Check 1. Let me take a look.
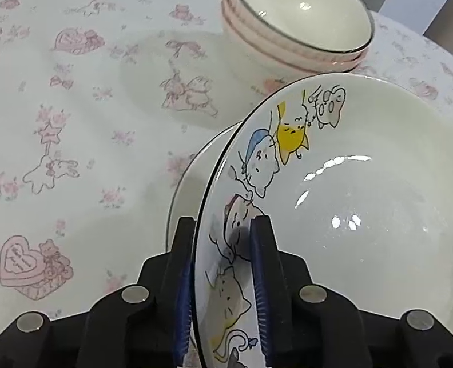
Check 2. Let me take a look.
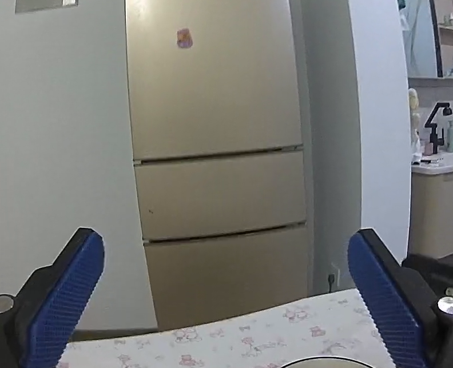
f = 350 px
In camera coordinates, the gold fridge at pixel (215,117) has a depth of 100 centimeters.
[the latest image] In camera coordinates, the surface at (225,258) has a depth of 108 centimeters.
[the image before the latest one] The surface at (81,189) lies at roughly 20 centimeters from the camera.
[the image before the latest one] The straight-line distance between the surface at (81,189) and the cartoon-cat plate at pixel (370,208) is 17 centimeters.
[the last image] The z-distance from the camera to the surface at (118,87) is 143 centimeters.
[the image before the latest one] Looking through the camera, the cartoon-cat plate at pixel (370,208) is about 18 centimeters away.
